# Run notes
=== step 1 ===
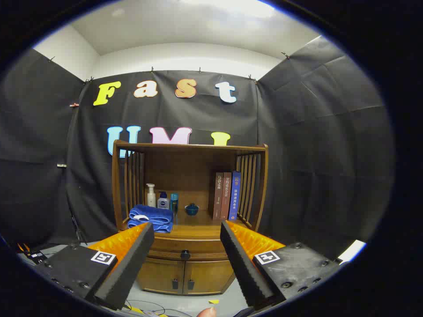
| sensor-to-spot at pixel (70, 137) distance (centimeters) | 86 |
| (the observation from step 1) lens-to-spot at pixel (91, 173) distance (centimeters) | 95 |
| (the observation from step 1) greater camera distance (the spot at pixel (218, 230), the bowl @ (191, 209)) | bowl @ (191, 209) |
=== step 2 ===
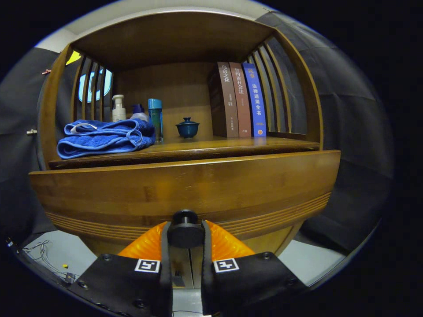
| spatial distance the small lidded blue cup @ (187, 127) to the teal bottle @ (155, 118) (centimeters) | 10 |
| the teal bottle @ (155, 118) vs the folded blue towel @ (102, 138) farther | teal bottle |
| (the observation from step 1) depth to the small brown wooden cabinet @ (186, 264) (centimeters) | 42 |
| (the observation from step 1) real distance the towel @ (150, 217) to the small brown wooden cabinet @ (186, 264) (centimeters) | 28 |
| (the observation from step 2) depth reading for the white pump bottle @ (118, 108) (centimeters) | 34 |
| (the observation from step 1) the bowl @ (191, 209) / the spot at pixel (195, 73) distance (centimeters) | 157 |
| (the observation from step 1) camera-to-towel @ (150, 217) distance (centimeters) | 50 |
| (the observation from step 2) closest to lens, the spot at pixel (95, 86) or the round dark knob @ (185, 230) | round dark knob @ (185, 230) |
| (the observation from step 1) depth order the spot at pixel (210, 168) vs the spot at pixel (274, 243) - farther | spot at pixel (210, 168) |
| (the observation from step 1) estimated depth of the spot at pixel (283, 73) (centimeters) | 103 |
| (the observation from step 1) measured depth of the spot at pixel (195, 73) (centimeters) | 136 |
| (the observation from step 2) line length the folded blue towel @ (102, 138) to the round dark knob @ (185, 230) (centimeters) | 20 |
